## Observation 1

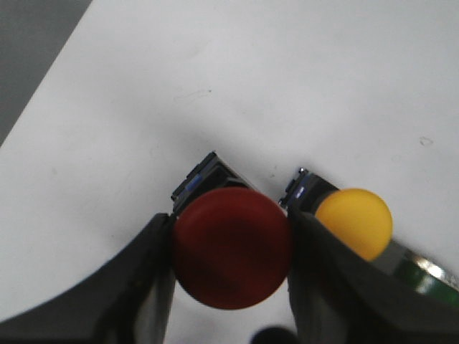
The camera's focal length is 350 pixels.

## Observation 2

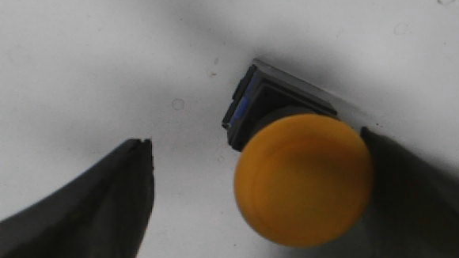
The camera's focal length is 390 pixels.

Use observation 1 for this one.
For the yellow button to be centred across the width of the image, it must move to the left.
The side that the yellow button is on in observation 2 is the right.
